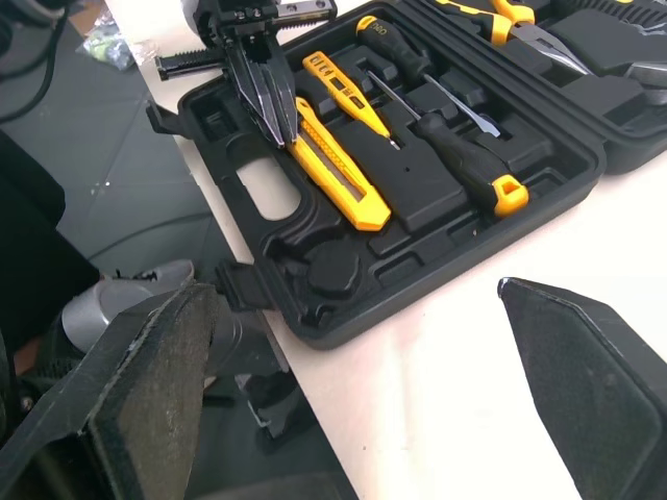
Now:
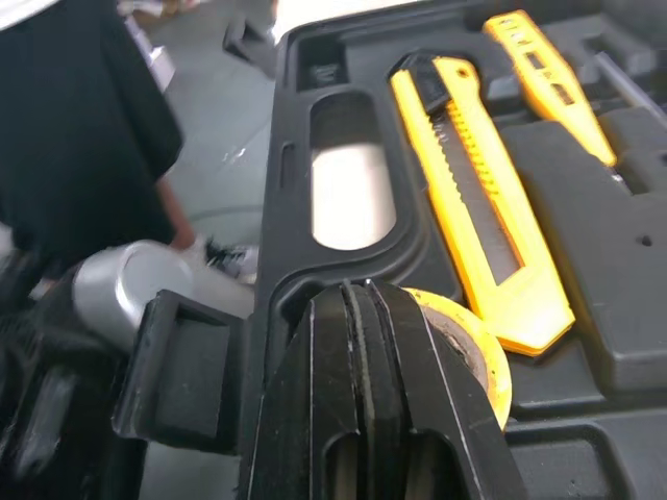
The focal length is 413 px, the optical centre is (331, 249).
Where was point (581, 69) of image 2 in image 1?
[362, 83]
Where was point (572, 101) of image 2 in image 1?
[363, 105]
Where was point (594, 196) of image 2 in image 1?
[383, 154]
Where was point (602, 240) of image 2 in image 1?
[391, 173]
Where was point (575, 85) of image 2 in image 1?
[361, 95]
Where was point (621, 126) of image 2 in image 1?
[387, 114]
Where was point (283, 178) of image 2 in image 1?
[233, 195]
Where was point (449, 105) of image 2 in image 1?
[303, 123]
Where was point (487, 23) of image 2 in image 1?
[303, 63]
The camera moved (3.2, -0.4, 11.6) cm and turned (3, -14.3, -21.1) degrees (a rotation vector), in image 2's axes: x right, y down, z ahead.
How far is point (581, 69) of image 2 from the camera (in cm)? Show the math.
Same point in image 1: (362, 83)
Lens distortion: small
With the camera's turn undone = (362, 83) rotated by (-3, 14.3, 21.1) degrees = (524, 139)
Disparity in y = 139 − 69 = 70 px
Pixels from centre = 139 − 249 = -110 px
Depth = (focal length × move down − pixels from centre × move ahead) / disparity = (413 × (-0.4) − (-110) × 11.6) / 70 = (-165.2 − (-1276)) / 70 = 1110.8 / 70 = 15.9 cm
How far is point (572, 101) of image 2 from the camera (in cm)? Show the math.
Same point in image 1: (363, 105)
Lens distortion: small
With the camera's turn undone = (363, 105) rotated by (-3, 14.3, 21.1) degrees = (517, 161)
Disparity in y = 161 − 101 = 60 px
Pixels from centre = 161 − 249 = -88 px
Depth = (focal length × move down − pixels from centre × move ahead) / disparity = (413 × (-0.4) − (-88) × 11.6) / 60 = (-165.2 − (-1020.8)) / 60 = 855.6 / 60 = 14.3 cm
